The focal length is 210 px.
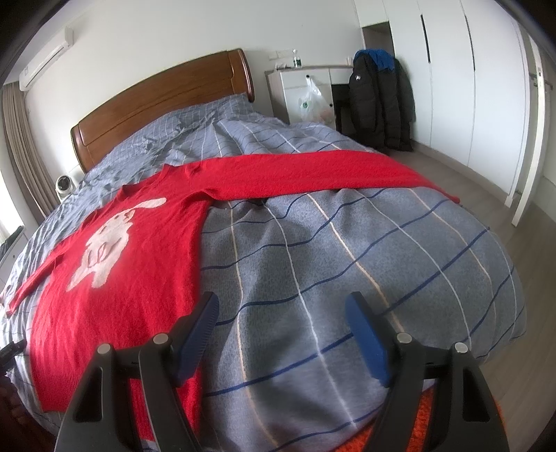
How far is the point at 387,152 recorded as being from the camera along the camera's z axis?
64.50 inches

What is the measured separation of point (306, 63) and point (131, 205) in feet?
7.03

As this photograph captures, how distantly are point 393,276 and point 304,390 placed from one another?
0.09 metres

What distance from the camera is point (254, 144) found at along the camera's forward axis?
403 millimetres

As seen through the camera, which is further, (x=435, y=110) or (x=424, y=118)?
(x=424, y=118)

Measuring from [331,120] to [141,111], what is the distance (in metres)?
1.63

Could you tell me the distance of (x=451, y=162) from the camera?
4.266 feet

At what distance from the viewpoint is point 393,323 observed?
10.7 cm

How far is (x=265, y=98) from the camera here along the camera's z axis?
5.617ft

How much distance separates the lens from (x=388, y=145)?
5.185ft

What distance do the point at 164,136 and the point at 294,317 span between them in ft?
4.74

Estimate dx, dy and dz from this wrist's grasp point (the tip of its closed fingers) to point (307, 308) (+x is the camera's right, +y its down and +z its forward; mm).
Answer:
(17, 11, 12)

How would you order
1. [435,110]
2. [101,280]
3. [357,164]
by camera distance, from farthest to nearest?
[435,110] → [357,164] → [101,280]

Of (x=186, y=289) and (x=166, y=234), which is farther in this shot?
(x=166, y=234)

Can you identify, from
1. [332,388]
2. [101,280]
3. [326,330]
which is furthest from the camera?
[101,280]

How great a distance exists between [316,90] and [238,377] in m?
1.76

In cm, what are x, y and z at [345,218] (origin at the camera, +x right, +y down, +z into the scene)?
(5.7, -1.8, 18.4)

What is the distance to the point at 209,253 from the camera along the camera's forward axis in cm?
18.9

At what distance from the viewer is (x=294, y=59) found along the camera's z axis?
4.135 ft

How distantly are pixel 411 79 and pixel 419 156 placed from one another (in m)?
0.75

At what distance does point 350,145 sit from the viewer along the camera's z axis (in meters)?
0.31

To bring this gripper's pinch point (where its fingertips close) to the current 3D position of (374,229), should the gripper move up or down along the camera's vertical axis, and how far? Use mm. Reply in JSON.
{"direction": "up", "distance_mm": 45}

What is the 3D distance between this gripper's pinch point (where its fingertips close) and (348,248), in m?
0.07

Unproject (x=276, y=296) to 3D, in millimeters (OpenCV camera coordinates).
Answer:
(-4, 42, 152)

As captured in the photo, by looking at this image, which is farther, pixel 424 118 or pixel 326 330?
pixel 424 118

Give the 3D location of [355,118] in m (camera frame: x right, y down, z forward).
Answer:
(0.621, -1.003, 1.502)

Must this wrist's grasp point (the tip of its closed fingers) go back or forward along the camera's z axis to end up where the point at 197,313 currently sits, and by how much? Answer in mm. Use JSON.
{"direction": "back", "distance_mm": 39}
